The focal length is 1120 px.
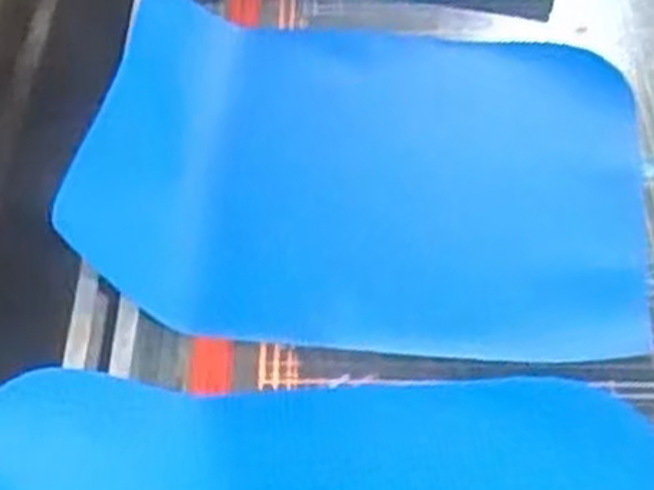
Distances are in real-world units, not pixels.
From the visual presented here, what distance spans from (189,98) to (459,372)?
375mm

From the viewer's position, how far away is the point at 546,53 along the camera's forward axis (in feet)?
3.526

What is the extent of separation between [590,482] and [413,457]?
11.8 cm

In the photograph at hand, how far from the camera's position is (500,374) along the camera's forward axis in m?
0.815

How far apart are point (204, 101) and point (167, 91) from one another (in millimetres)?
35

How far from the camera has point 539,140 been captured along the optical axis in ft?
3.276

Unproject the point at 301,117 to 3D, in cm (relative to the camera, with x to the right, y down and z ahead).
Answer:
(-2.4, -11.7, 102.8)

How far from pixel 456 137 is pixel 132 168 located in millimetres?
290

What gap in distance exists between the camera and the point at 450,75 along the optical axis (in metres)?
1.067

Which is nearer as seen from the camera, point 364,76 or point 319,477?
point 319,477

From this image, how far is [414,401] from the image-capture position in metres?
0.805

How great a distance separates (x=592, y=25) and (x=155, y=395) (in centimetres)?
59.4

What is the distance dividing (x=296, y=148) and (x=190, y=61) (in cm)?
13.7

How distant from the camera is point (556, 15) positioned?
1.112 metres

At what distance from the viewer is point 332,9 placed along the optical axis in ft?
3.709

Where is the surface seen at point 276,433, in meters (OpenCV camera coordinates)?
(-0.036, 0.132, 0.791)

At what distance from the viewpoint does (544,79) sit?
105.4 cm

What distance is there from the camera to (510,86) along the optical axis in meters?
1.051

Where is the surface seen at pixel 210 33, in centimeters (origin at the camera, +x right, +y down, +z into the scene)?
(-11.2, -20.3, 107.0)

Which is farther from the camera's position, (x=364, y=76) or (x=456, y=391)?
(x=364, y=76)
